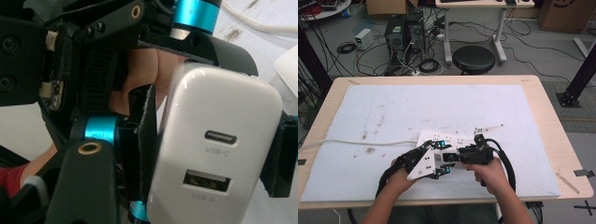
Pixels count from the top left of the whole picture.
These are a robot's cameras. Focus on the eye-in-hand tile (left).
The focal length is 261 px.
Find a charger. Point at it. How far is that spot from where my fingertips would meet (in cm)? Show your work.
Where the fingertips would meet: pixel (199, 134), depth ≈ 11.2 cm
Charger: pixel (213, 156), depth ≈ 8.0 cm
Ahead = object depth - fingertip depth = 8.0 - 11.2 = -3.2 cm
Right of the fingertips ≈ 0.2 cm
Down from the fingertips ≈ 0.5 cm
Straight-line distance = √(ahead² + right² + down²) = √((-3.2)² + 0.2² + 0.5²) = 3.2 cm
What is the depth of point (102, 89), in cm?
15.0
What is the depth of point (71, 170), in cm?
6.4
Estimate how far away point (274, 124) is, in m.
0.078
